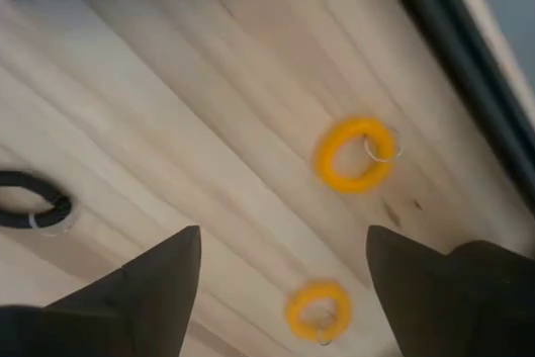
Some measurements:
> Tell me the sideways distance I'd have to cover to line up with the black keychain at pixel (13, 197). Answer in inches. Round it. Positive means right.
-6
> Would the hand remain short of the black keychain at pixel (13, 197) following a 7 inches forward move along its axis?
no
